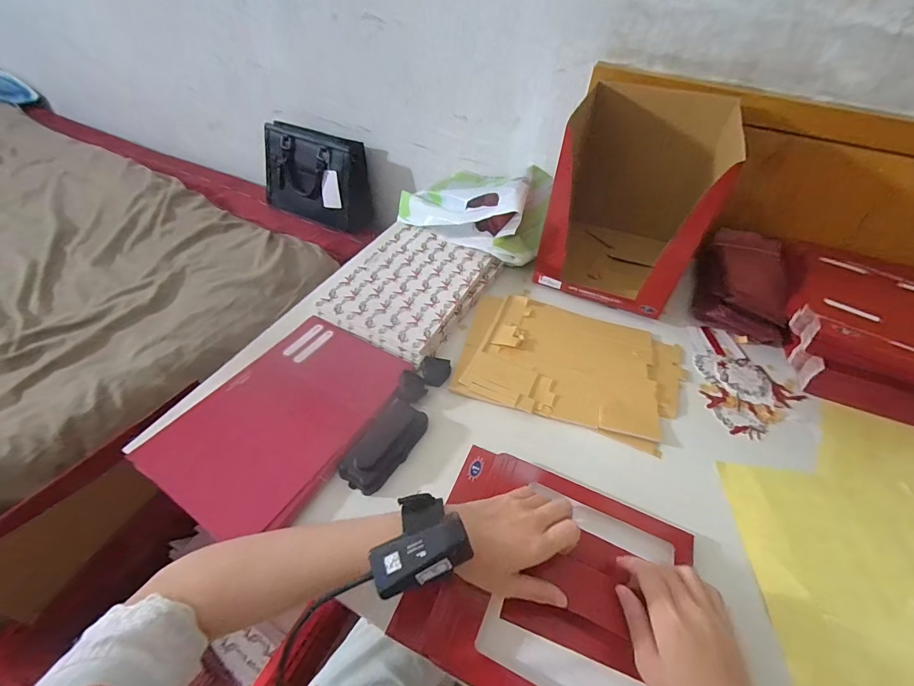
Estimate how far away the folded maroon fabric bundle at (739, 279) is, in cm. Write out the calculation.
Edge pixels: (751, 232), (752, 341)
Actual size ≈ 17.4 cm
Size in pixels = √((752 - 751)² + (341 - 232)²) = 109 px
Focal length ≈ 400 px
Depth = focal length × actual size / size in pixels = 400 × 17.4 / 109 = 63.9 cm
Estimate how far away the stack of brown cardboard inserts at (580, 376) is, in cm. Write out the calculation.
Edge pixels: (466, 337), (678, 403)
Actual size ≈ 30.3 cm
Size in pixels = √((678 - 466)² + (403 - 337)²) = 222 px
Depth = focal length × actual size / size in pixels = 400 × 30.3 / 222 = 54.6 cm
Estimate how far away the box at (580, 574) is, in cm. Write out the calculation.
Edge pixels: (466, 460), (691, 565)
Actual size ≈ 22.8 cm
Size in pixels = √((691 - 466)² + (565 - 460)²) = 248 px
Depth = focal length × actual size / size in pixels = 400 × 22.8 / 248 = 36.8 cm
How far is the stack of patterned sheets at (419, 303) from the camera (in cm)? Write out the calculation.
Edge pixels: (315, 315), (500, 263)
Actual size ≈ 29.8 cm
Size in pixels = √((500 - 315)² + (315 - 263)²) = 192 px
Depth = focal length × actual size / size in pixels = 400 × 29.8 / 192 = 62.1 cm
